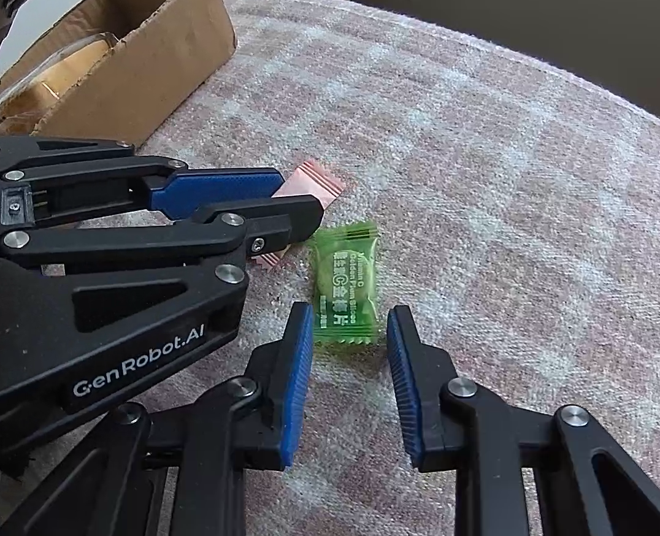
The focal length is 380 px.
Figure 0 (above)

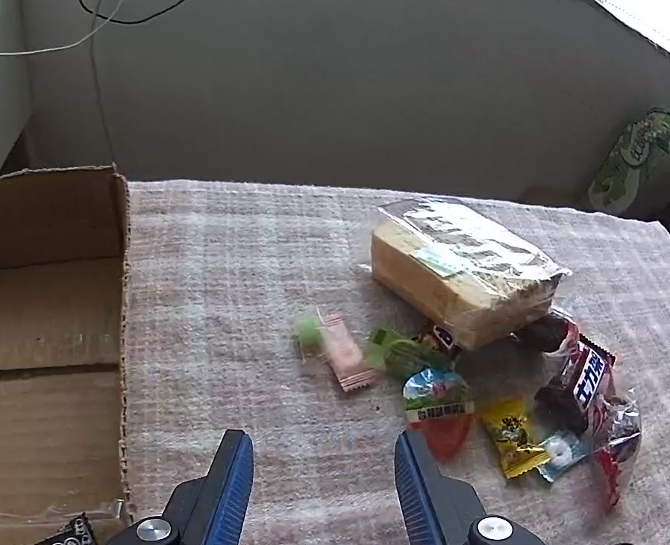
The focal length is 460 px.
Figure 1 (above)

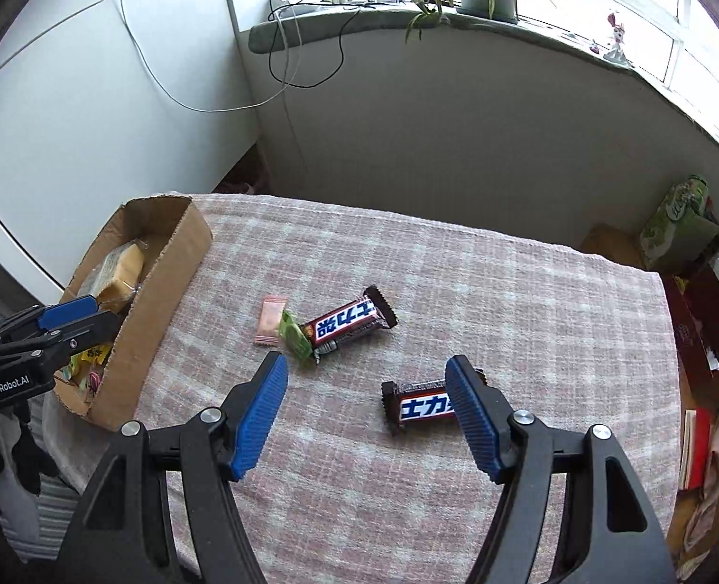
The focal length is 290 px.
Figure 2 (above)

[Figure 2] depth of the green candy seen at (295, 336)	232 mm
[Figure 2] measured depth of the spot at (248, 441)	72 mm
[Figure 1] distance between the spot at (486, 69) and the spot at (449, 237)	582 mm
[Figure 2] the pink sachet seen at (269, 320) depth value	251 mm
